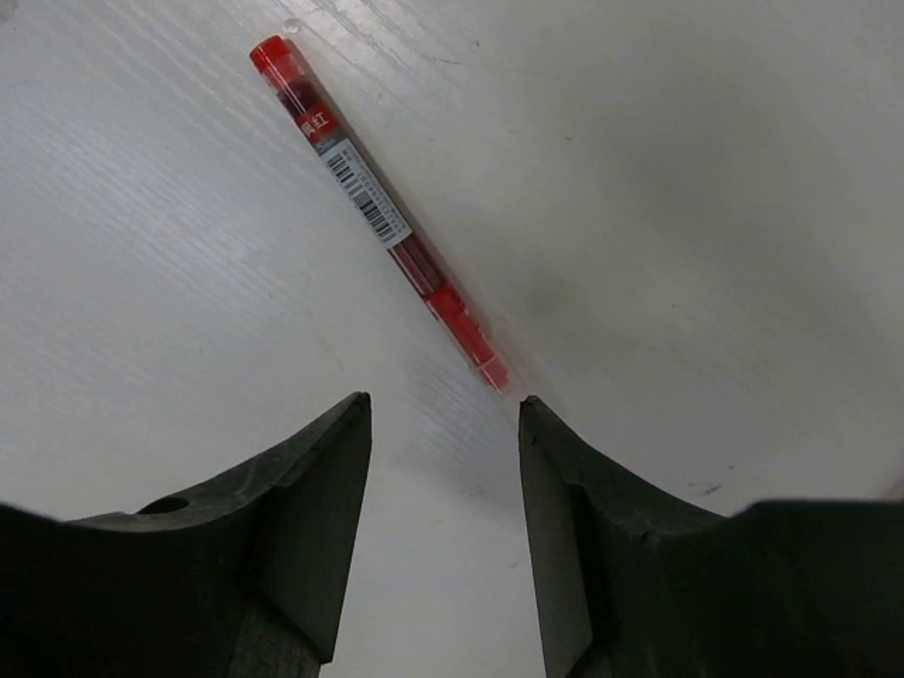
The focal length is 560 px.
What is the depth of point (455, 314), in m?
0.161
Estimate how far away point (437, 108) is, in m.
0.141
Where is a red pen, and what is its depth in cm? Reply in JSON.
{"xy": [274, 57], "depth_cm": 13.2}
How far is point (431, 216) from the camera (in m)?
0.154
